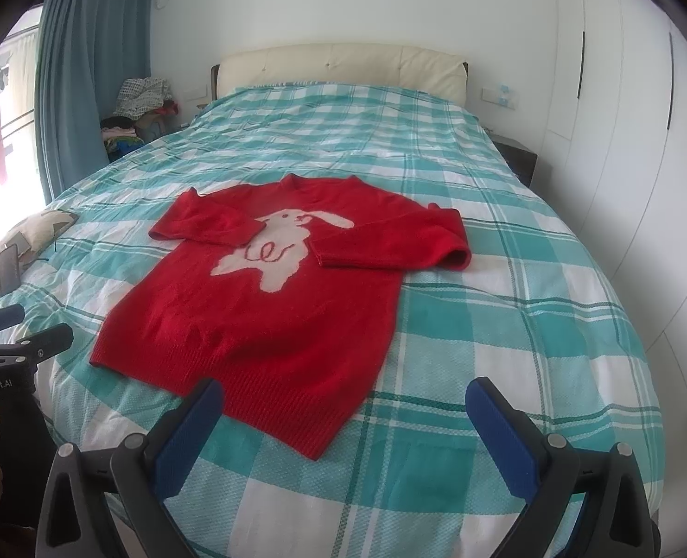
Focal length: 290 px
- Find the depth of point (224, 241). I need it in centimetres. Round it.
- Depth: 42 cm.
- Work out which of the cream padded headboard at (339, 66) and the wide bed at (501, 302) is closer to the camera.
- Looks like the wide bed.
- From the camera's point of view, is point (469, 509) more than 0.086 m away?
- yes
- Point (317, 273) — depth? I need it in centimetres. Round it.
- Estimated at 35 cm.
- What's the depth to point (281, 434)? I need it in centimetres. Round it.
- About 20 cm from the camera.
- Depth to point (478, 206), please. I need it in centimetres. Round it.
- I'd say 50 cm.
